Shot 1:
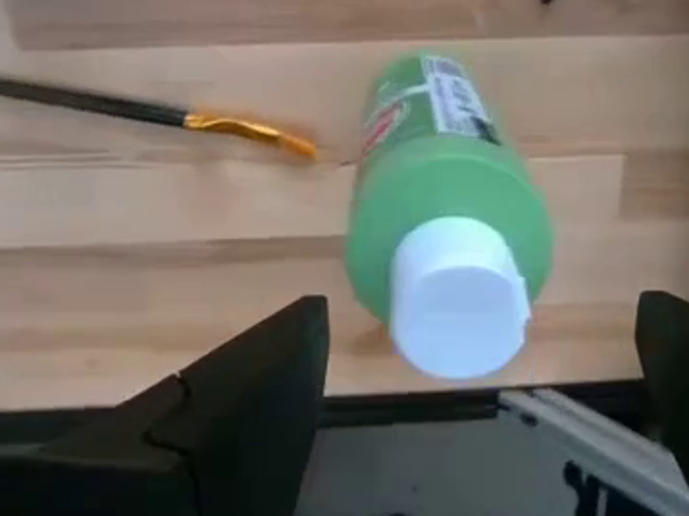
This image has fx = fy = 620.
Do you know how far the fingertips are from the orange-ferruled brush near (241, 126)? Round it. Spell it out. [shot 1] Eighteen centimetres.
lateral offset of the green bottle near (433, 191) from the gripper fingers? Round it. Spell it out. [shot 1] Left: one centimetre.
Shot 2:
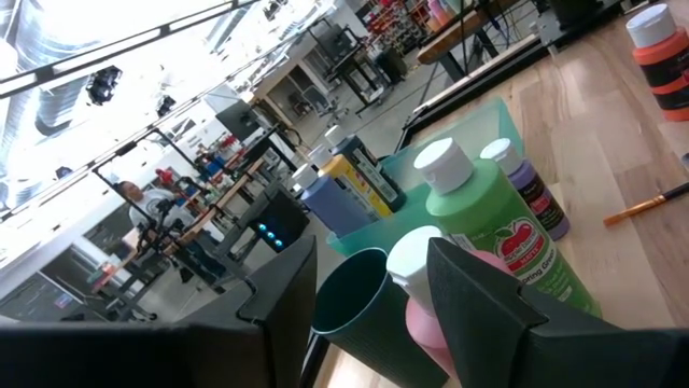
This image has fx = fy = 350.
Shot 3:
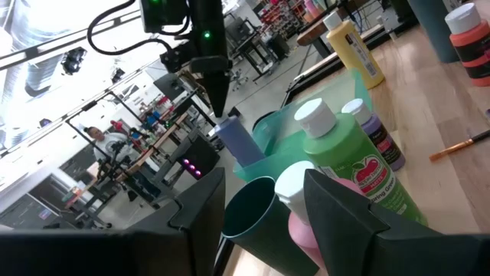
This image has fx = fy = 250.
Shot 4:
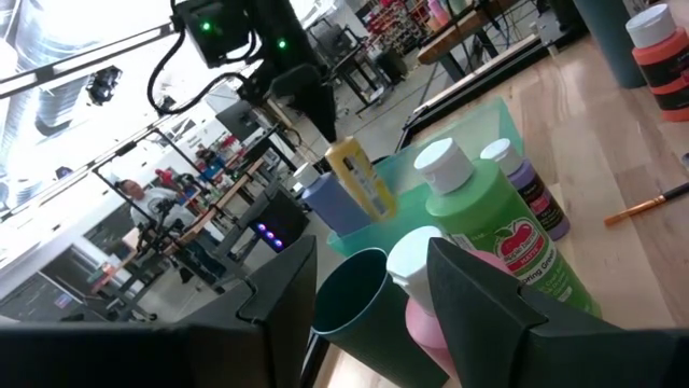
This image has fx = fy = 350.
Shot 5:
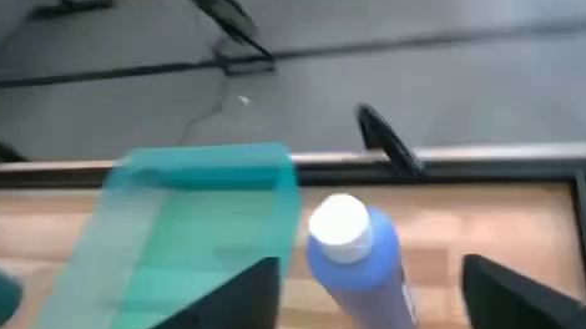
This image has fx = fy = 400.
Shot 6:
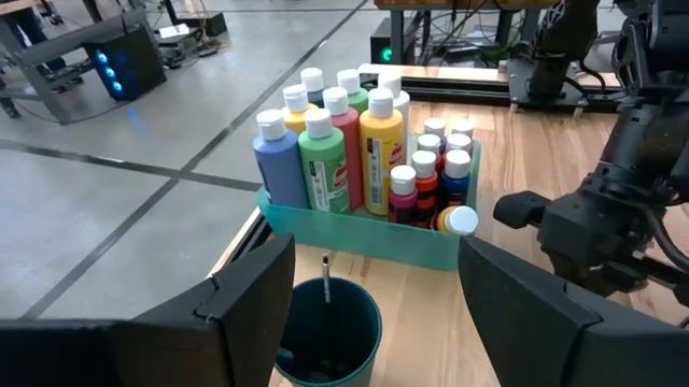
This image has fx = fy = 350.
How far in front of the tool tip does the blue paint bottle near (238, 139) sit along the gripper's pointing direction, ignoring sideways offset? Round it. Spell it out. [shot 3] Thirty-two centimetres.
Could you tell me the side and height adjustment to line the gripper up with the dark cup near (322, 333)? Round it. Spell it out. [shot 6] Left: three centimetres, then down: sixteen centimetres.
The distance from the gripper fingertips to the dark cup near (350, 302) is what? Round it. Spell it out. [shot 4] Twenty-one centimetres.
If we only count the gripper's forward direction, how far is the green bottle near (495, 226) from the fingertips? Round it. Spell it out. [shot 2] Eight centimetres.
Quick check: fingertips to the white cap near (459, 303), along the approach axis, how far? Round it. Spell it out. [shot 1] One centimetre.
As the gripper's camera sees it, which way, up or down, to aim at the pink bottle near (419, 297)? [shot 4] Down.
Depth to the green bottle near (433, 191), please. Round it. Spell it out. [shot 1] Fourteen centimetres.
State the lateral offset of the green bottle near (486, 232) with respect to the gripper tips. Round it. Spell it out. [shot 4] Right: seven centimetres.
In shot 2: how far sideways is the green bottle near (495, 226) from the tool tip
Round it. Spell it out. Right: seven centimetres.
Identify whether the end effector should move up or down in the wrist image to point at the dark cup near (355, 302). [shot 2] Down.
